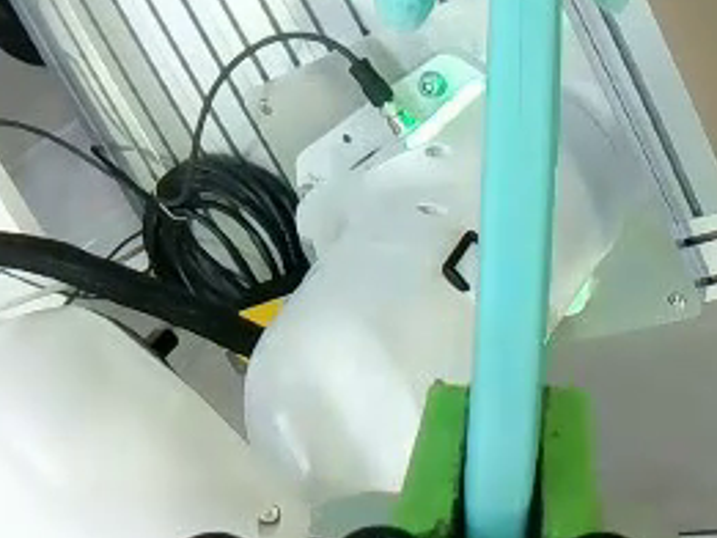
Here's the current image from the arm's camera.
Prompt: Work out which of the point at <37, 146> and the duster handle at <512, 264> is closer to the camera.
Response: the duster handle at <512, 264>

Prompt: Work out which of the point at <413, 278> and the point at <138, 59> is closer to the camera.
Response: the point at <413, 278>

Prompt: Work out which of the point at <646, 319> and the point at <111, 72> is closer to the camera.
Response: the point at <646, 319>

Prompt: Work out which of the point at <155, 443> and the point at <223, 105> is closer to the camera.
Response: the point at <155, 443>

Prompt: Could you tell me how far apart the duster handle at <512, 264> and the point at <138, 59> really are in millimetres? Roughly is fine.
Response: 610 mm

